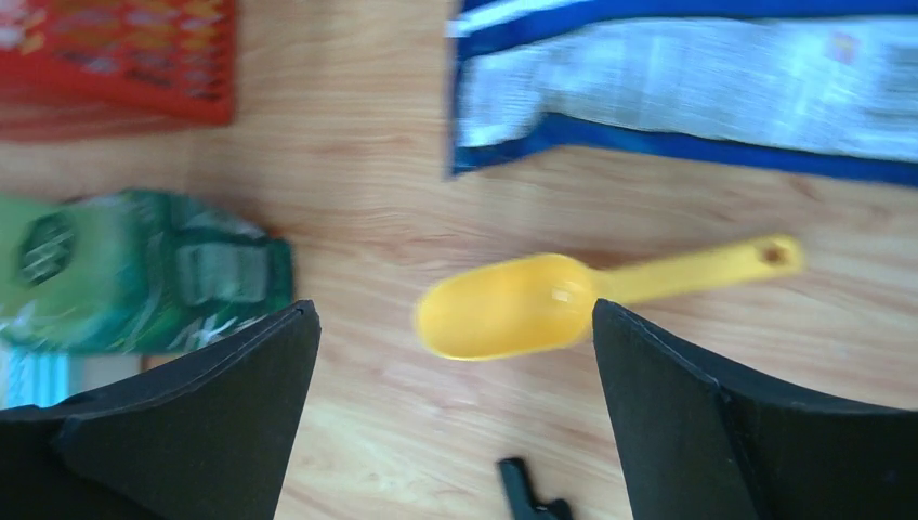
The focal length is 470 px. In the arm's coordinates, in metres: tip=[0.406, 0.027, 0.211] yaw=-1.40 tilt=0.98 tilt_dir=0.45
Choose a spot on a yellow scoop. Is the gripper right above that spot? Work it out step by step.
Yellow scoop: pixel (511, 309)
Where the gripper would land: (544, 295)
Error right in the image ≈ -0.022 m
Error up in the image ≈ -0.009 m
Image right, in the arm's axes = (cos(yaw), sin(yaw)) = (cos(-1.40), sin(-1.40)) = (0.170, -0.985)
Image up, in the arm's axes = (-sin(yaw), cos(yaw)) = (0.985, 0.170)
Move = error right × image right + error up × image up = -0.022 × (0.170, -0.985) + (-0.009) × (0.985, 0.170) = (-0.013, 0.020) m
Goal = tip + move = (0.406, 0.027) + (-0.013, 0.020) = (0.393, 0.047) m
Length of the move = √((-0.013)² + 0.020²) = 0.024 m
Lined up (within 0.02 m)? 0.024 ≥ 0.02, so no
